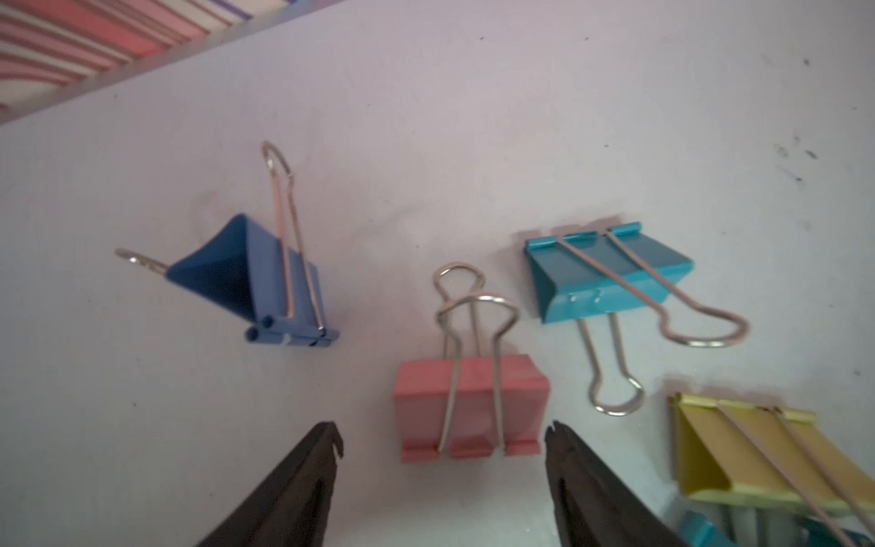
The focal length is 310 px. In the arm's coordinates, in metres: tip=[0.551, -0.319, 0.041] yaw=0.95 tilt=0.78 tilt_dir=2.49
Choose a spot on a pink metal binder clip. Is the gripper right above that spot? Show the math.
Pink metal binder clip: pixel (469, 405)
Going straight down, the gripper lands at: (438, 437)
Error right in the image ≈ 0.010 m
Error up in the image ≈ 0.010 m
Image right, in the arm's axes = (cos(yaw), sin(yaw)) = (cos(0.95), sin(0.95)) = (0.582, 0.813)
Image up, in the arm's axes = (-sin(yaw), cos(yaw)) = (-0.813, 0.582)
Move = error right × image right + error up × image up = 0.010 × (0.582, 0.813) + 0.010 × (-0.813, 0.582) = (-0.002, 0.014) m
New position = tip + move = (0.551, -0.319) + (-0.002, 0.014) = (0.549, -0.305) m
Distance to move = √((-0.002)² + 0.014²) = 0.014 m
Lined up (within 0.02 m)? 0.014 < 0.02, so yes
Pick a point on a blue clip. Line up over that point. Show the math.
Blue clip: pixel (241, 272)
Going straight down, the gripper lands at: (438, 437)
Error right in the image ≈ -0.055 m
Error up in the image ≈ 0.044 m
Image right, in the arm's axes = (cos(yaw), sin(yaw)) = (cos(0.95), sin(0.95)) = (0.582, 0.813)
Image up, in the arm's axes = (-sin(yaw), cos(yaw)) = (-0.813, 0.582)
Move = error right × image right + error up × image up = -0.055 × (0.582, 0.813) + 0.044 × (-0.813, 0.582) = (-0.068, -0.019) m
New position = tip + move = (0.551, -0.319) + (-0.068, -0.019) = (0.483, -0.338) m
Distance to move = √((-0.068)² + (-0.019)²) = 0.071 m
Lined up before moving (within 0.02 m)? 0.071 ≥ 0.02, so no
